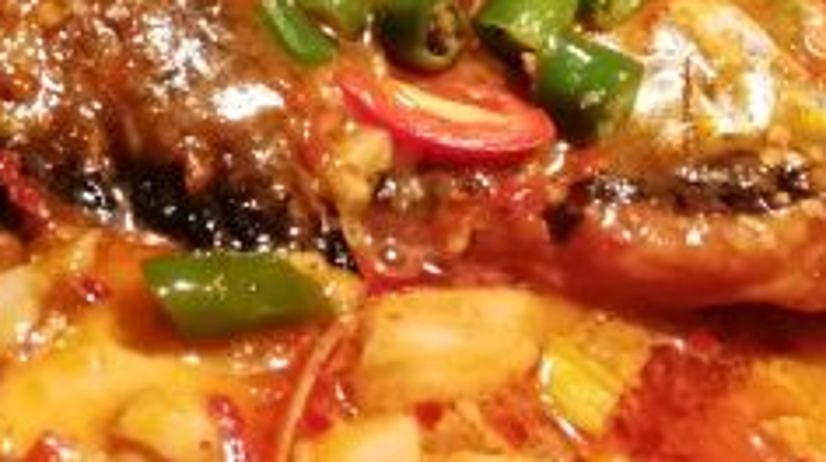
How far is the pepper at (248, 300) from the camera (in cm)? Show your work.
Endpoints: (148, 295), (330, 296)
Physical span ≈ 2.3 cm
Span in pixels = sqrt((330 - 148)^2 + (296 - 295)^2) = 182 px
Focal length ≈ 1910 px
Depth = focal length * physical span / span in pixels = 1910 * 2.3 / 182 = 24.1 cm
